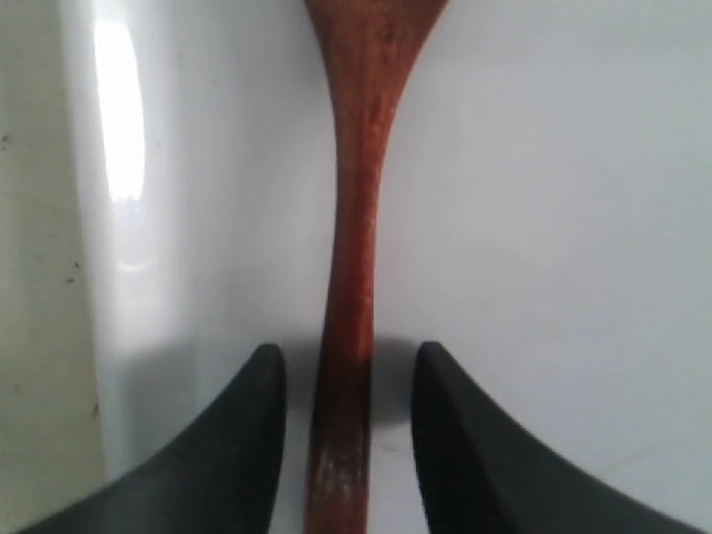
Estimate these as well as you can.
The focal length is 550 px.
- From where this photo was taken, how far away is the point at (x=406, y=114)? Report lengths in cm.
= 11.1
- Would the point at (x=343, y=284) be more than 4.8 centimeters from the camera in this shot? Write 1 for yes and 0 for no.
= 1
- please estimate depth for the point at (x=47, y=172)
Report lengths in cm.
= 12.2
- dist the point at (x=268, y=179) to the point at (x=213, y=516)? Report lengths in cm.
= 7.0
- Work out how far the point at (x=213, y=516) is from the camera's viewpoint. Report lengths in cm.
= 6.2
